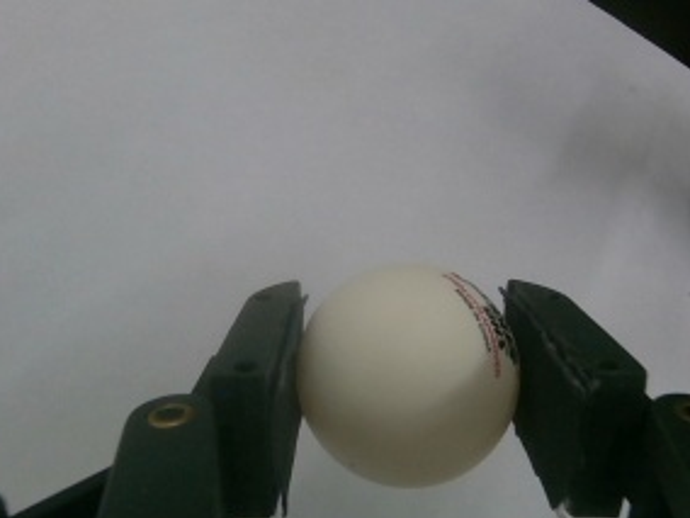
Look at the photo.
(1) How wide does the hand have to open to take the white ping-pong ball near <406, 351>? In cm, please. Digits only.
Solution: 3.4
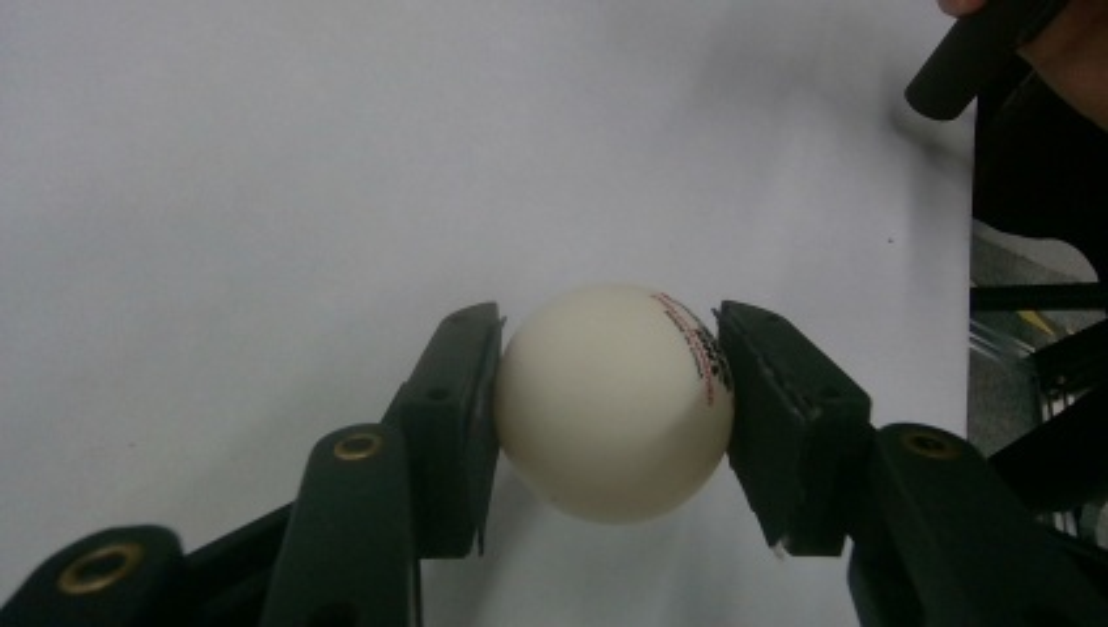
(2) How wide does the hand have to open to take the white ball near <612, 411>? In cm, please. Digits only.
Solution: 3.4
